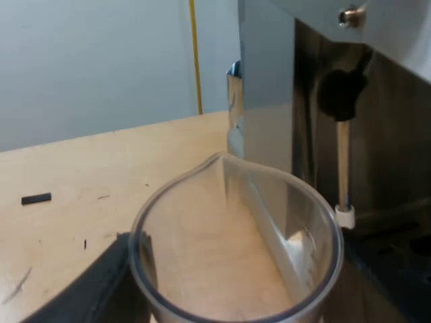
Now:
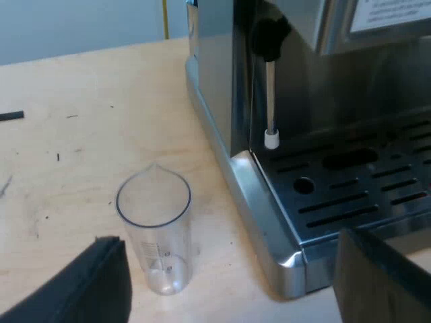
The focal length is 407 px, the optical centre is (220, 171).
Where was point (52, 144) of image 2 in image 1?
[80, 229]
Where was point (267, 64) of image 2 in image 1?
[339, 125]
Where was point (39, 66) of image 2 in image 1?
[71, 146]
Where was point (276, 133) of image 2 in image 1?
[351, 210]
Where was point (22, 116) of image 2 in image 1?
[49, 199]
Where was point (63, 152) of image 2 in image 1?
[91, 238]
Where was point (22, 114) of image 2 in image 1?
[49, 196]
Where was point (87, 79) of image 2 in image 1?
[121, 157]
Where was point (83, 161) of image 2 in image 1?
hidden
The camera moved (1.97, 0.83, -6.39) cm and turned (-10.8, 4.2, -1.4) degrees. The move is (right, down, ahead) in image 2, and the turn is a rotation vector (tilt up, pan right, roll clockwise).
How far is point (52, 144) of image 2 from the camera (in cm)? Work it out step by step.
Match in image 1: (80, 229)
Lens distortion: small
Without the rotation = (80, 229) rotated by (10.8, -4.2, 1.4) degrees = (47, 149)
Parallax in x = 47 − 52 = -5 px, too small to triangulate
Depth by eye ≈ 47.5 cm
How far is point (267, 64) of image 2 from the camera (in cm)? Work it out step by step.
Match in image 1: (339, 125)
Lens distortion: small
Without the rotation = (339, 125) rotated by (10.8, -4.2, 1.4) degrees = (313, 49)
Parallax in x = 313 − 267 = 46 px
Pixels from centre = 313 − 220 = 93 px
Depth = (focal length × move right − pixels from centre × move ahead) ÷ parallax = (407 × 1.97 − 93 × (-6.39)) ÷ 46 = (801.79 − (-594.27)) ÷ 46 = 1396.06 ÷ 46 = 30.3 cm
